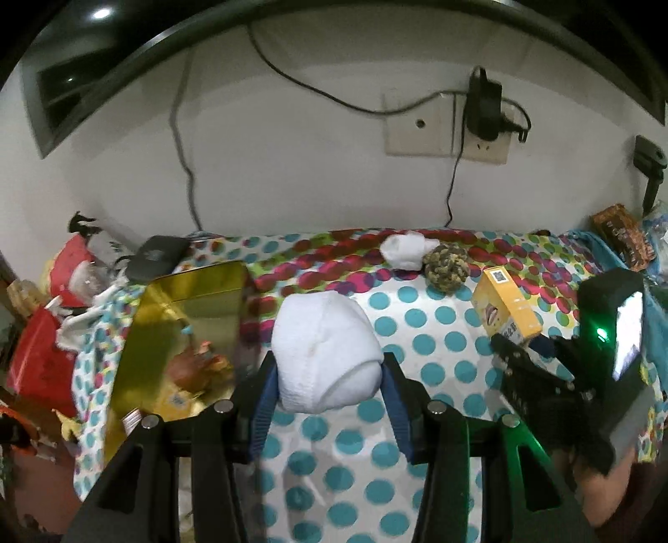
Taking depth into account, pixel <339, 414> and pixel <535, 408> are 16.1 cm apart.
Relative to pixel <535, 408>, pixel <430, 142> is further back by 14.4 cm.
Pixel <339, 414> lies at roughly 20.8 cm from the camera.
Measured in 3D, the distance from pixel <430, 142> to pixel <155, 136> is 38.1 cm.
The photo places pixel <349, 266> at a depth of 32.5 cm.
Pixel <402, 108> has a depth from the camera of 23.3 cm.
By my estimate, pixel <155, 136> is 26.2 cm from the camera.
